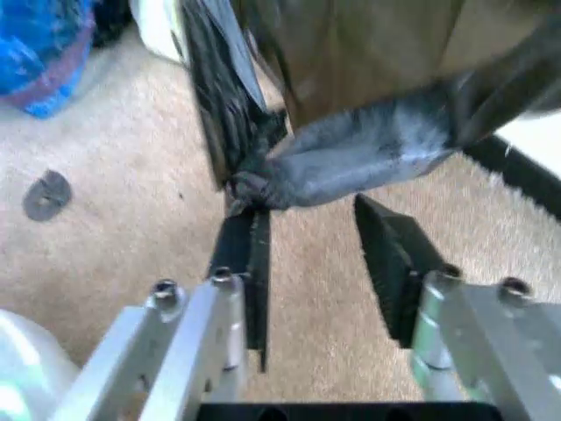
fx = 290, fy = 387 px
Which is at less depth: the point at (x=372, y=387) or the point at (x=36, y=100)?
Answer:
the point at (x=372, y=387)
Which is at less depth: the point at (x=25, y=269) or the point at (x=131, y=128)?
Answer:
the point at (x=25, y=269)
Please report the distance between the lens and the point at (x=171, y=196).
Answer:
44.5cm
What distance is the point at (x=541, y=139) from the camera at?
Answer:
43.2cm
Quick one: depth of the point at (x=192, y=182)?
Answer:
45.9cm
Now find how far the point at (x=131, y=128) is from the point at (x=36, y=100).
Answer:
15.0cm
